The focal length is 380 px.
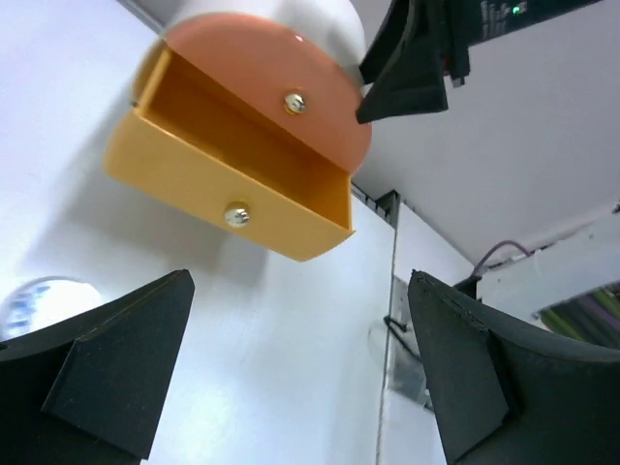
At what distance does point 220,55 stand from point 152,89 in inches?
2.56

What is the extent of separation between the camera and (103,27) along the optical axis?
0.491 meters

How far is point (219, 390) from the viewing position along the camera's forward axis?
1.308ft

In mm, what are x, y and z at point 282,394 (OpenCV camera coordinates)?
(-37, 191, 446)

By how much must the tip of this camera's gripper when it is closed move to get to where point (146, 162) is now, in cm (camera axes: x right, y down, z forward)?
(-12.1, -7.2, 13.9)

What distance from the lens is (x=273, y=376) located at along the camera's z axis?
0.448m

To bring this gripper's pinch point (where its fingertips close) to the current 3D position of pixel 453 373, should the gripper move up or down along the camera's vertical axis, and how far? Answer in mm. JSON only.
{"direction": "down", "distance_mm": 20}

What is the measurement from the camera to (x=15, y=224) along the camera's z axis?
33.8 centimetres

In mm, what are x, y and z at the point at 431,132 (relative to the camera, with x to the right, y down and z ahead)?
(216, -185, 695)

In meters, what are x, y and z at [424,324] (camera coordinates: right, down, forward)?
(0.038, 0.031, 0.129)

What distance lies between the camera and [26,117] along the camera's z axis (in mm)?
382

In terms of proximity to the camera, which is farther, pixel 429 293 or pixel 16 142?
pixel 16 142

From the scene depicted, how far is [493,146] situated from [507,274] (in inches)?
11.78

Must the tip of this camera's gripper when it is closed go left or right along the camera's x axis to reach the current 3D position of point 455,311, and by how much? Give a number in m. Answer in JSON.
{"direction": "right", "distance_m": 0.045}

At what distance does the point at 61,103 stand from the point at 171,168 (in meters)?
0.225

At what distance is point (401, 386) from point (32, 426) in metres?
0.579

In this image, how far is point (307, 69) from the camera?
31.6cm

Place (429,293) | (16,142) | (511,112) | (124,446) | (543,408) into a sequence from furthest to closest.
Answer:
(511,112)
(16,142)
(429,293)
(124,446)
(543,408)

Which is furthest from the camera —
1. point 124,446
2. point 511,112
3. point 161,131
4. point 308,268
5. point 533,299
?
point 511,112

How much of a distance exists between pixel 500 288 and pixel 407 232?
29.8 cm

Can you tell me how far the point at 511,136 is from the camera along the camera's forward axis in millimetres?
669

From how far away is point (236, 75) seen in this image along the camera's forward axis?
319 mm

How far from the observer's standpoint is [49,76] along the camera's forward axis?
41.7cm

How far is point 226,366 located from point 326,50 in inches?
13.09

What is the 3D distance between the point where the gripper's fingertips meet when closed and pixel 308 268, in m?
0.412

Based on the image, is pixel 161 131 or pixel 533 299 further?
pixel 533 299

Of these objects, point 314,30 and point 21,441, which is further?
point 314,30
